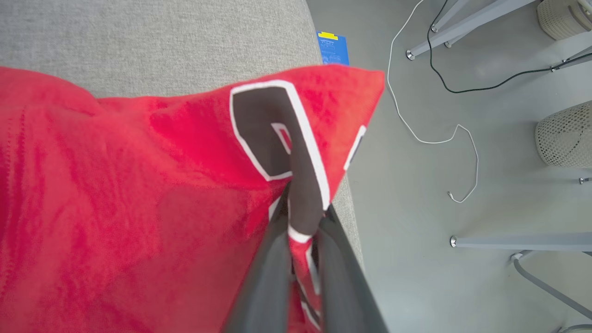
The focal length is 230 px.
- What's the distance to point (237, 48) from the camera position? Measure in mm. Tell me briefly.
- Looking through the camera, point (237, 48) is about 202 mm away.
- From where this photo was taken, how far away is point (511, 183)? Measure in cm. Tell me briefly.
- Looking through the camera, point (511, 183) is about 99.0 cm away.
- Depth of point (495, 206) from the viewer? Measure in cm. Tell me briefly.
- From the lens, point (495, 206) is about 94.4 cm away.
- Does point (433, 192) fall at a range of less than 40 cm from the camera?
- no
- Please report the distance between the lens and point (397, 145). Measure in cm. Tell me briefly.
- The z-distance from the camera to point (397, 145) is 82.2 cm.
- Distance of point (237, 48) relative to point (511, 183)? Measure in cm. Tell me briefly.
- A straight line from point (511, 183) to point (237, 48) would be 131.2 cm long.
